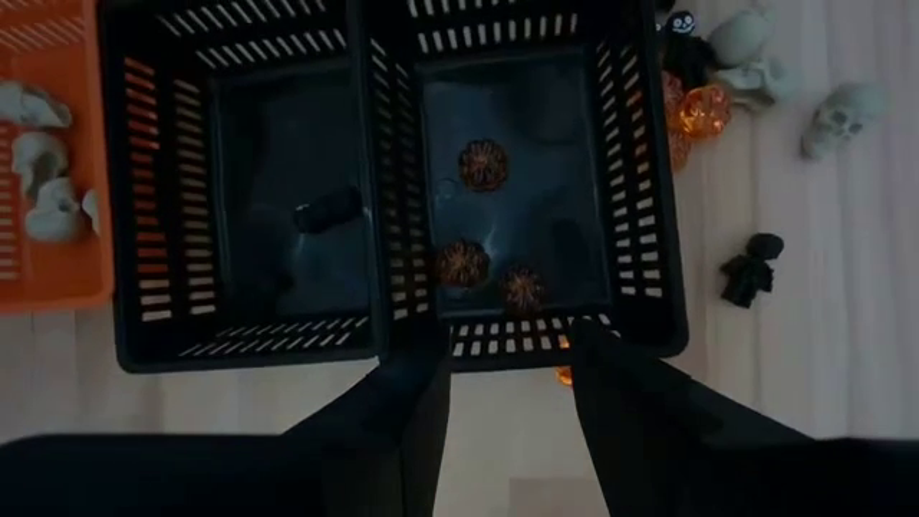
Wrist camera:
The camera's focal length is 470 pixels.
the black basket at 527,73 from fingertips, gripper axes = 2.0 cm right, 6.1 cm up and 14.8 cm forward
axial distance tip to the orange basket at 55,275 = 13.3 cm
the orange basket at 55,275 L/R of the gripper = Left
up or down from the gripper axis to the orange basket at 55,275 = Down
